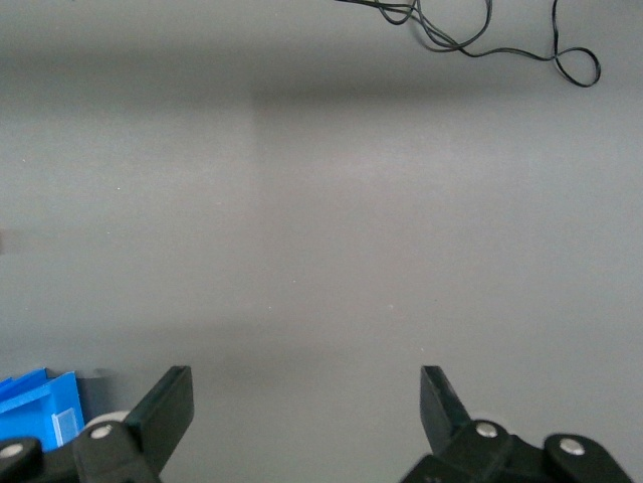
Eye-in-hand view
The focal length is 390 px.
How much is the distance from pixel x=318, y=299 to pixel x=512, y=358?
A: 4.4 cm
B: 32.5 cm
C: 8.6 cm
D: 16.7 cm
B
Where along the depth axis is pixel x=512, y=358, counting from the camera?
A: 42.9 cm
B: 61.8 cm
B
What depth does the camera see pixel x=318, y=299 at?
A: 61.0 cm
B: 40.0 cm
C: 93.0 cm
A
